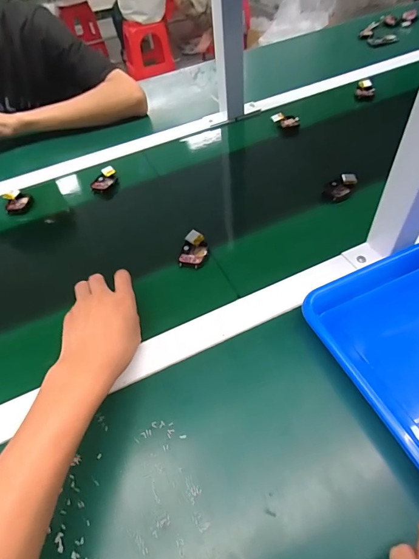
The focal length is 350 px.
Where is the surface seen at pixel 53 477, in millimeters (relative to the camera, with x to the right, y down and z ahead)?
(-111, 142, 249)

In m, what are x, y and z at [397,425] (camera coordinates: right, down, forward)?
(0.159, 0.124, 0.295)

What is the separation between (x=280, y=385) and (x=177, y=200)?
1.831ft

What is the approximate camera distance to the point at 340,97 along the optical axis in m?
0.75

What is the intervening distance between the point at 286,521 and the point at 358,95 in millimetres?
787

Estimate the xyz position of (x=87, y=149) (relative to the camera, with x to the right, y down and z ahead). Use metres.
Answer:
(-0.279, -0.296, 0.795)

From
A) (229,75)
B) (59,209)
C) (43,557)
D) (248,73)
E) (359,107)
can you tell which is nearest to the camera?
(43,557)

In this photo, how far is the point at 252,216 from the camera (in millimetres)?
798

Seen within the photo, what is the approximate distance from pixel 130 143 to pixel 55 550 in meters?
0.63

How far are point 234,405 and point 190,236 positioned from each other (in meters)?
0.24

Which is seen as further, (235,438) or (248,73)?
(248,73)

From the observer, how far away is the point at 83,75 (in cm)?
74.2

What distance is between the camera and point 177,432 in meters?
0.33

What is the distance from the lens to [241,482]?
0.989 ft

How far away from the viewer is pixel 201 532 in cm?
28.1

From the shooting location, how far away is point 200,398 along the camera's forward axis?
13.73 inches

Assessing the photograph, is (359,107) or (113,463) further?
(359,107)

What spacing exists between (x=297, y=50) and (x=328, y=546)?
3.894 feet

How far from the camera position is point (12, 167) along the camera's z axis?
0.76 meters

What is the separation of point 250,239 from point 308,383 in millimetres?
269

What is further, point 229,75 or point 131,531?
point 229,75

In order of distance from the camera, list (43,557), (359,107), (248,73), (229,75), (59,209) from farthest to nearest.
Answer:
(248,73)
(59,209)
(359,107)
(229,75)
(43,557)

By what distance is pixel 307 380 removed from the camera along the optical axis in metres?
0.35
